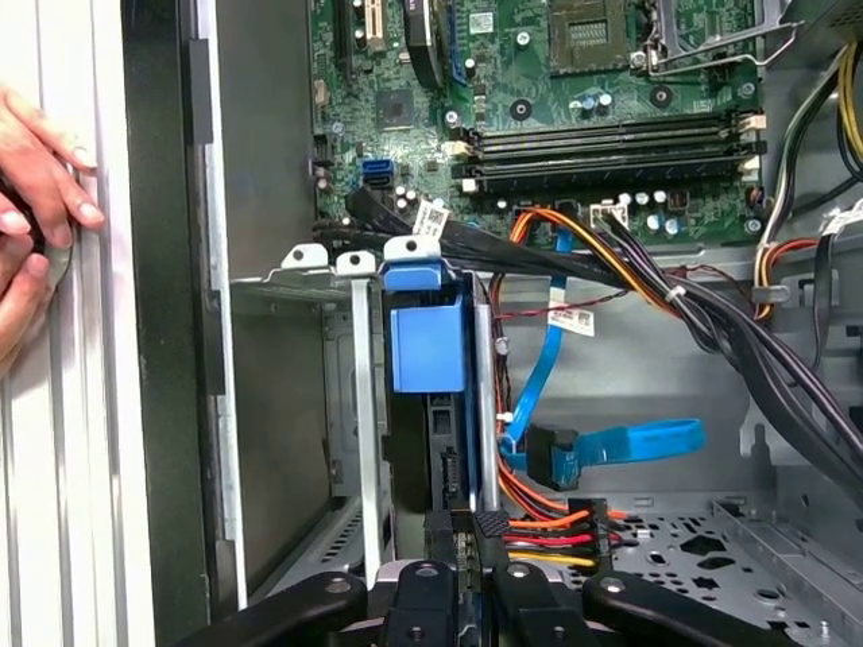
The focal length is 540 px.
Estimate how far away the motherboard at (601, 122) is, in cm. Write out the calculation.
True span ≈ 23.9 cm
Opposite edges: (314, 122), (763, 122)
Span in pixels = 763 - 314 = 449 px
Distance from the camera = focal length · true span / span in pixels = 540 · 23.9 / 449 = 28.7 cm
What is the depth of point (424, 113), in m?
0.305
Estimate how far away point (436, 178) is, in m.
0.304
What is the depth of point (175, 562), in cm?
15.8
